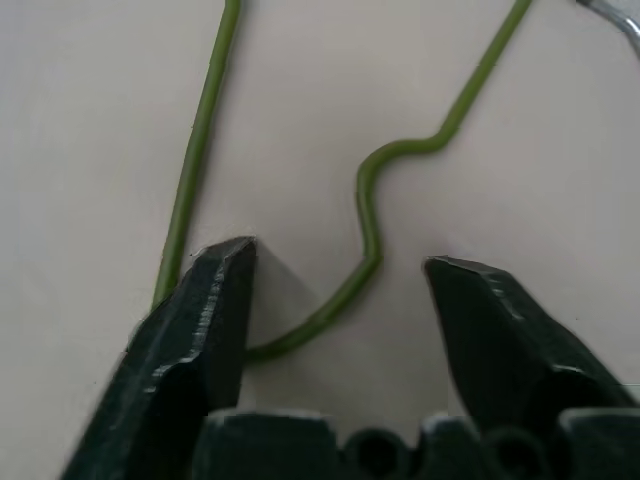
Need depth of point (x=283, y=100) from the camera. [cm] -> 11.7 cm.
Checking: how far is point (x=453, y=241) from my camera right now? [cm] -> 11.6 cm.
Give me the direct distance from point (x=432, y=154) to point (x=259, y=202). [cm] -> 5.6 cm.
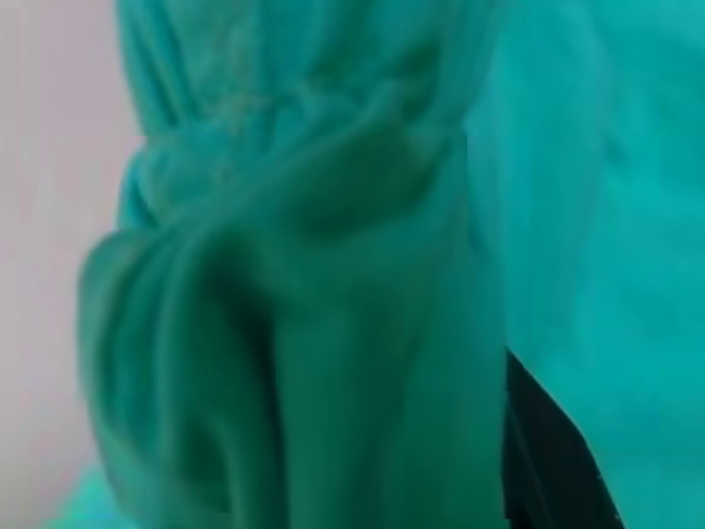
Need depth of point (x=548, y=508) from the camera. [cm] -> 6.9 cm.
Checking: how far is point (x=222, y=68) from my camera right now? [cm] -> 6.1 cm.
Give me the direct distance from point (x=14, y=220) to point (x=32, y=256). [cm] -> 1.6 cm.
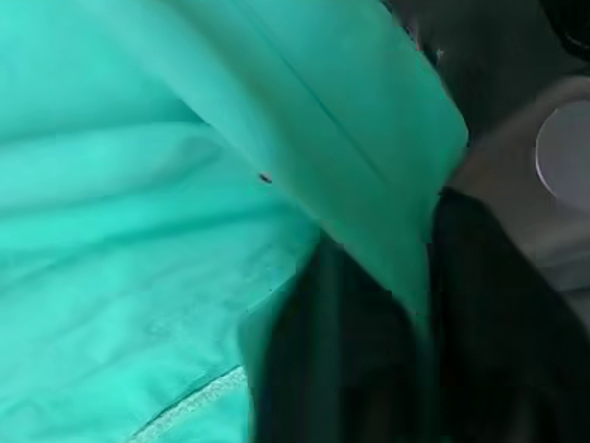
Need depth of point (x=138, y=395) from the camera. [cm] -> 13.1 cm.
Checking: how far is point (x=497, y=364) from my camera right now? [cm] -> 6.1 cm.
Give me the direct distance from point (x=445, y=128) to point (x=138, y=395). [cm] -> 8.9 cm.
